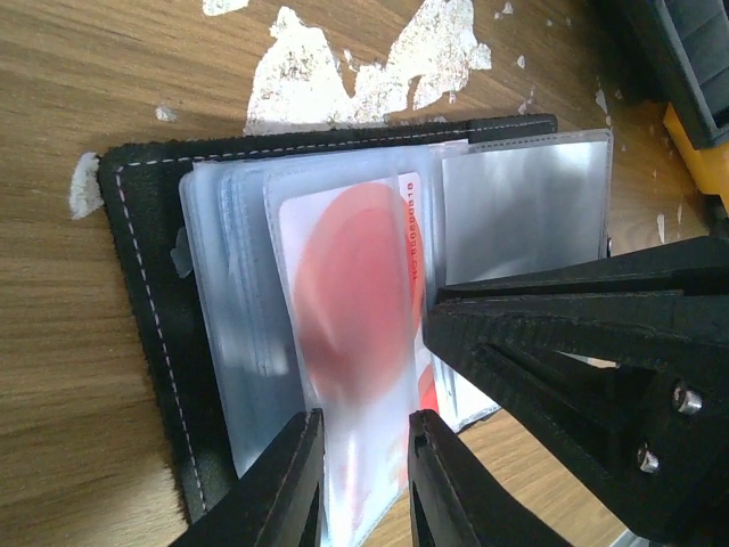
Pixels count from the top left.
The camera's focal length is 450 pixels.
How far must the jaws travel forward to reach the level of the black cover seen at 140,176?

Along where the gripper points, the separation between its tips and the black cover seen at 140,176 is 1.2 cm.

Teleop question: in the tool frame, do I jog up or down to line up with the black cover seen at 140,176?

In the gripper's own frame, the vertical direction toward the black cover seen at 140,176 is up.

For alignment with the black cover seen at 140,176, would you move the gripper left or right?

The lateral correction needed for the black cover seen at 140,176 is to the left.

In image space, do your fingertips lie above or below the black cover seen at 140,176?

The fingertips appear below the black cover seen at 140,176 in the shot.

